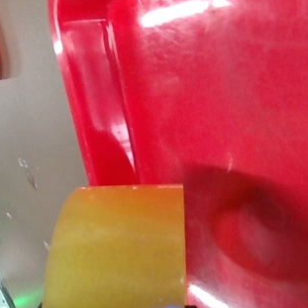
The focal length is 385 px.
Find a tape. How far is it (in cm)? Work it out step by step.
Location: (114, 273)
Opposite edges: (43, 303), (184, 303)
Apparent size = 184 - 43 = 141 px
Physical size ~ 4.8 cm
Depth = focal length * physical size / apparent size = 385 * 4.8 / 141 = 13.1 cm
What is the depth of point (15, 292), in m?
1.036
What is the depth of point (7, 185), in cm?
63.7
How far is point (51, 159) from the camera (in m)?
0.409
